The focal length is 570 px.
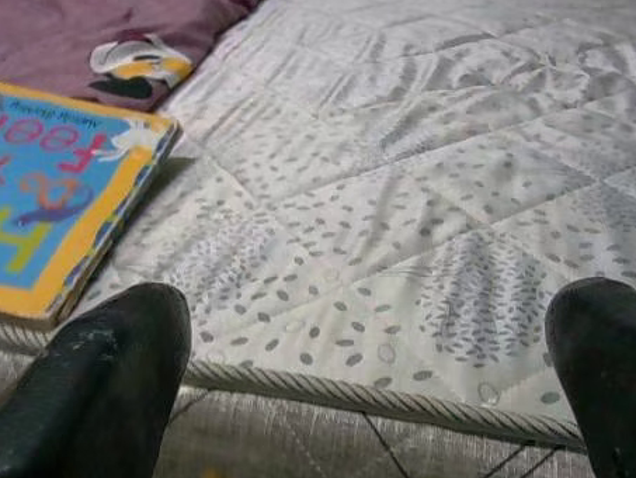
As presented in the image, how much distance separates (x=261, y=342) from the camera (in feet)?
0.875

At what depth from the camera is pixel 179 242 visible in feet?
1.112

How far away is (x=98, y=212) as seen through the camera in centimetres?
34.5

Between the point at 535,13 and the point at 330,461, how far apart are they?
654mm

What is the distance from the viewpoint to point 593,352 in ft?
0.272

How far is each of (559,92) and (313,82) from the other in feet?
0.719

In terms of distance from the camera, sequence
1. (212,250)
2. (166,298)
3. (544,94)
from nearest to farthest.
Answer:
(166,298) → (212,250) → (544,94)

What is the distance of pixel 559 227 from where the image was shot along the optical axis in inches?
12.92

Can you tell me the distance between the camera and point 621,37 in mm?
617

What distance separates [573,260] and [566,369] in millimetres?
230

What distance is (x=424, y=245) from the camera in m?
0.321

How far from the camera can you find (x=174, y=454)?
0.247 metres

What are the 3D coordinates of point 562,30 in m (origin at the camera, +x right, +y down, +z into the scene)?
(0.274, -0.234, 0.648)

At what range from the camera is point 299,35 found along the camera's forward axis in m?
0.674

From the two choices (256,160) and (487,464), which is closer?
(487,464)

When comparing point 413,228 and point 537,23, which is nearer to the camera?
point 413,228

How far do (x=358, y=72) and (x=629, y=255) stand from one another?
33.4 cm

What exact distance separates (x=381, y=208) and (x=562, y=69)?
0.993 ft

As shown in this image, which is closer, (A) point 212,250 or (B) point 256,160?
(A) point 212,250

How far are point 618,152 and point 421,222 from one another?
16.9 cm

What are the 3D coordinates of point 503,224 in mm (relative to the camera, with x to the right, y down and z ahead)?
(109, -8, 334)

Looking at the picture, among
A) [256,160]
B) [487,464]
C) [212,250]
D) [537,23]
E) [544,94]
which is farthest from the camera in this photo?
[537,23]

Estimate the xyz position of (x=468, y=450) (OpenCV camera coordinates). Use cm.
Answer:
(5.9, 8.4, 22.0)
